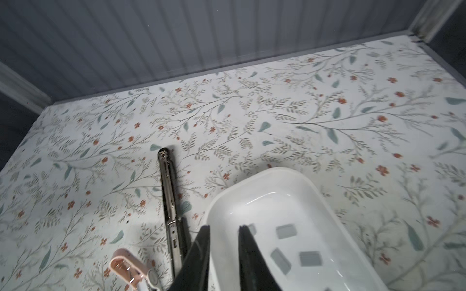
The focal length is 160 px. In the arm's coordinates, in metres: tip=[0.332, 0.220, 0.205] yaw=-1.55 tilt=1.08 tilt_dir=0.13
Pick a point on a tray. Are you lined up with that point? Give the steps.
Tray: at (264, 173)
Going straight down, the gripper lands at: (248, 250)
Offset right in the picture: about 0.038 m
Offset up in the picture: about 0.087 m
Picture right, in the arm's axes = (cos(yaw), sin(yaw)) = (cos(-1.55), sin(-1.55)) = (0.021, -1.000)
Picture up, in the arm's axes = (-sin(yaw), cos(yaw)) = (1.000, 0.021)
Move = offset right * picture right + offset up * picture up = 0.038 * (0.021, -1.000) + 0.087 * (1.000, 0.021) = (0.088, -0.036) m
Goal = tip + move = (0.332, 0.220) + (0.088, -0.036) = (0.420, 0.184) m
Distance to move = sqrt(0.088^2 + (-0.036)^2) = 0.095 m
Lined up (within 0.02 m)? 0.095 >= 0.02, so no
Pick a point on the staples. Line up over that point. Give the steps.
Staples: at (286, 231)
Going straight down, the gripper lands at: (248, 250)
Offset right in the picture: about 0.060 m
Offset up in the picture: about 0.023 m
Picture right, in the arm's axes = (cos(yaw), sin(yaw)) = (cos(-1.55), sin(-1.55)) = (0.021, -1.000)
Picture up, in the arm's axes = (-sin(yaw), cos(yaw)) = (1.000, 0.021)
Move = offset right * picture right + offset up * picture up = 0.060 * (0.021, -1.000) + 0.023 * (1.000, 0.021) = (0.024, -0.060) m
Goal = tip + move = (0.332, 0.220) + (0.024, -0.060) = (0.356, 0.160) m
Distance to move = sqrt(0.024^2 + (-0.060)^2) = 0.065 m
Already lined up (within 0.02 m)? 0.065 >= 0.02, so no
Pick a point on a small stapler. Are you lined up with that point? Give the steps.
Small stapler: at (123, 263)
Going straight down, the gripper lands at: (248, 250)
Offset right in the picture: about -0.177 m
Offset up in the picture: about -0.014 m
Picture right, in the arm's axes = (cos(yaw), sin(yaw)) = (cos(-1.55), sin(-1.55)) = (0.021, -1.000)
Picture up, in the arm's axes = (-sin(yaw), cos(yaw)) = (1.000, 0.021)
Move = offset right * picture right + offset up * picture up = -0.177 * (0.021, -1.000) + (-0.014) * (1.000, 0.021) = (-0.018, 0.177) m
Goal = tip + move = (0.332, 0.220) + (-0.018, 0.177) = (0.314, 0.397) m
Distance to move = sqrt((-0.018)^2 + 0.177^2) = 0.178 m
Lined up (within 0.02 m)? 0.178 >= 0.02, so no
